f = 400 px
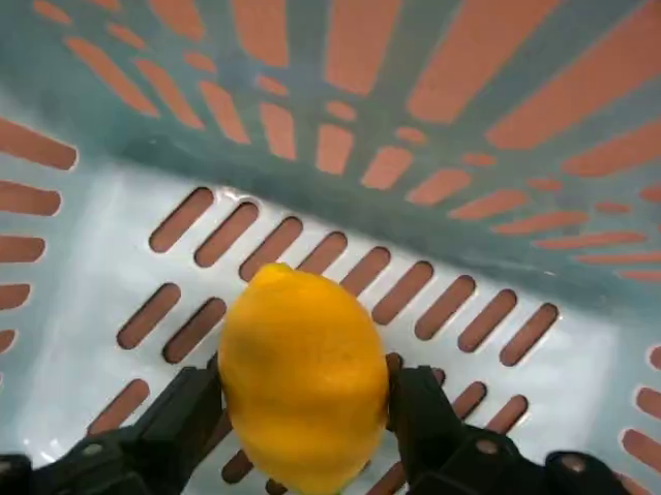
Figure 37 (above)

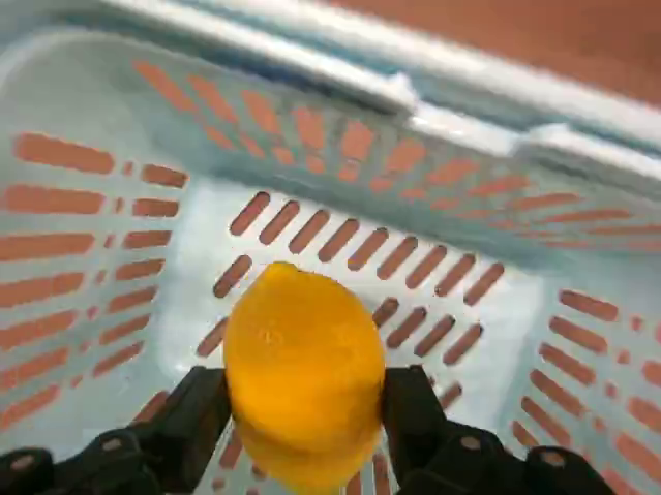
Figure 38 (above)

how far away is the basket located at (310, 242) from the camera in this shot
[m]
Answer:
0.283 m
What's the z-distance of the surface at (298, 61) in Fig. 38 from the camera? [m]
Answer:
0.104 m
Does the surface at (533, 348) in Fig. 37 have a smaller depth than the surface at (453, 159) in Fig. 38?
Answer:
no
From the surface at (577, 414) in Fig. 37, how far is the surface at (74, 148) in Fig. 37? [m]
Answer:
0.257 m
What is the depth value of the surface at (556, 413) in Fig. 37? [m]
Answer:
0.193 m
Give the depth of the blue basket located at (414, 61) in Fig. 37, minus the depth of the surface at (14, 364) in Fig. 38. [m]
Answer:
-0.091 m
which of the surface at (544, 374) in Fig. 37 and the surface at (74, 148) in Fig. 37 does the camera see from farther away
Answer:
the surface at (544, 374) in Fig. 37
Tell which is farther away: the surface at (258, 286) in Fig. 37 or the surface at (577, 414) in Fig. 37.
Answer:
the surface at (577, 414) in Fig. 37
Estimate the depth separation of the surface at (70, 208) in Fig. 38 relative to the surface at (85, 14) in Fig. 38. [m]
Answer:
0.061 m
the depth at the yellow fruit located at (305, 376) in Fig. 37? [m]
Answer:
0.130 m
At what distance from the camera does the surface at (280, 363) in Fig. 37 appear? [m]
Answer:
0.132 m
